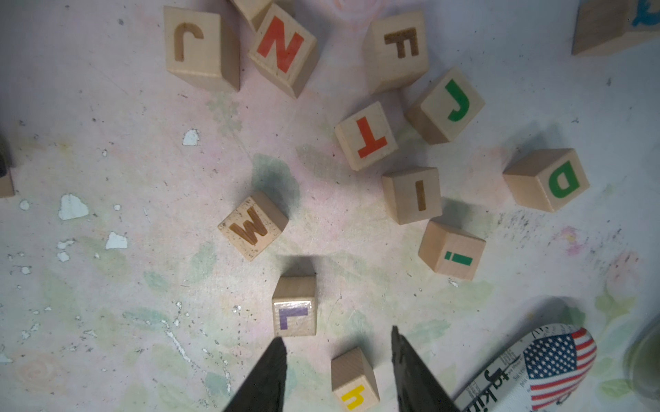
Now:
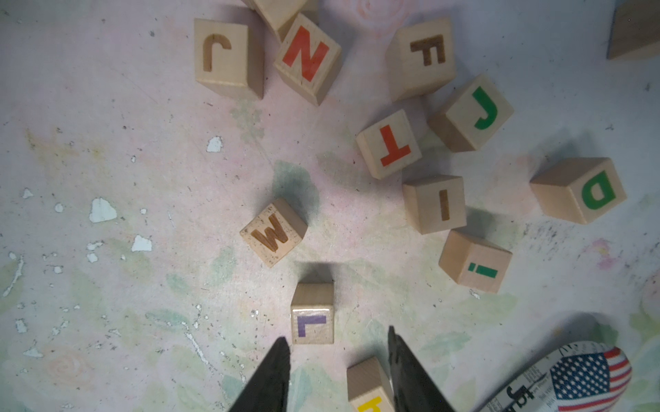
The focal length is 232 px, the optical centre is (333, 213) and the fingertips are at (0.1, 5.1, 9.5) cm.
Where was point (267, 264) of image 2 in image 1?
[247, 258]
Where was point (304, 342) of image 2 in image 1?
[286, 334]
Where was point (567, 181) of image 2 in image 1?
[536, 171]
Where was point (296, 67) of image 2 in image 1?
[271, 58]
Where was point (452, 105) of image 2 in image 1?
[426, 97]
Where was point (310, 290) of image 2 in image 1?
[292, 283]
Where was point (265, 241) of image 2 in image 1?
[244, 235]
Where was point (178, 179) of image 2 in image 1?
[153, 173]
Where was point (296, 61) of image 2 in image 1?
[271, 52]
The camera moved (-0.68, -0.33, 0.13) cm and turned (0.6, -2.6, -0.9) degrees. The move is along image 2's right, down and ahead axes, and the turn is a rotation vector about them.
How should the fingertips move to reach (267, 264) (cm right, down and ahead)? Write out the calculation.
Same point in image 1: (247, 258)
Lens distortion: small
Without the rotation = (247, 258) rotated by (-0.6, 2.6, 0.9) degrees = (258, 259)
Disparity in x = 258 - 267 = -9 px, too small to triangulate
Estimated depth ≈ 15.3 cm
Right of the camera ≈ -4.4 cm
Down from the camera ≈ 3.2 cm
From the fingertips = (right, down, depth) - fingertips = (-4.4, 3.2, 15.3) - (0.1, 5.1, 9.5) = (-4.5, -1.9, 5.8) cm
If I closed now, would that point be between the fingertips? no
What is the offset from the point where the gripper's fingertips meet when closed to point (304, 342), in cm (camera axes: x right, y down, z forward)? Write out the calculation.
Same point in image 1: (286, 334)
Lens distortion: small
Without the rotation = (286, 334) rotated by (-0.6, 2.6, 0.9) degrees = (295, 335)
Disparity in x = 295 - 304 = -9 px, too small to triangulate
Estimated depth ≈ 16.4 cm
Right of the camera ≈ -2.0 cm
Down from the camera ≈ 8.5 cm
From the fingertips = (right, down, depth) - fingertips = (-2.0, 8.5, 16.4) - (0.1, 5.1, 9.5) = (-2.1, 3.4, 6.9) cm
If I closed now, would that point be between the fingertips? no
